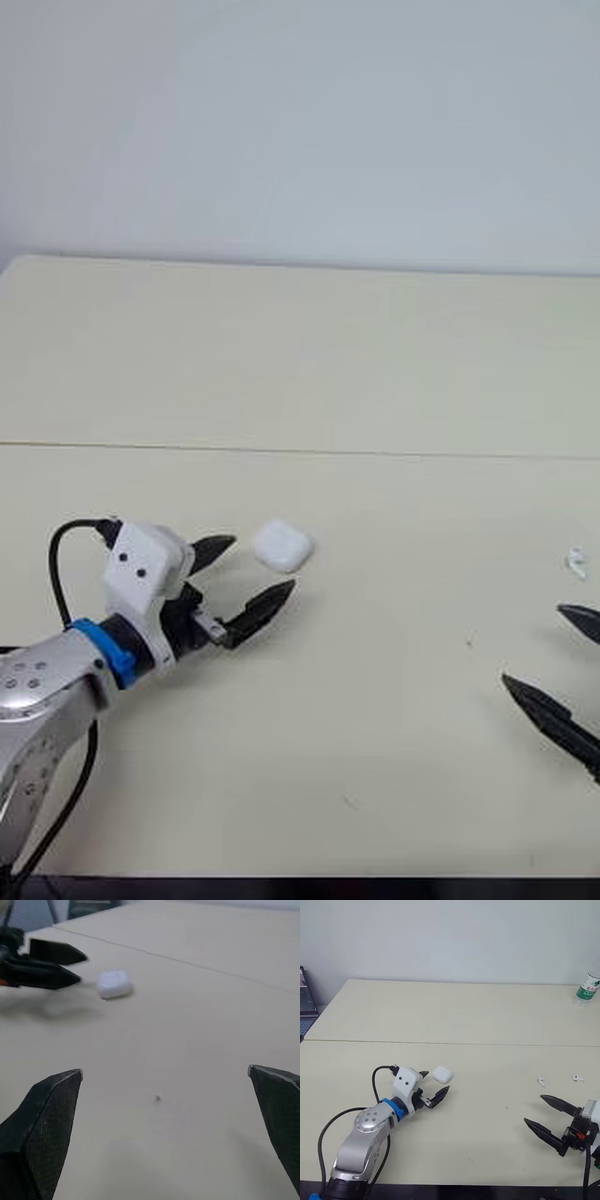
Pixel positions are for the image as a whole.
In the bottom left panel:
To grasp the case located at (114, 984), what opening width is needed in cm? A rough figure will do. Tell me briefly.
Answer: The estimated width of the case located at (114, 984) is 4 cm.
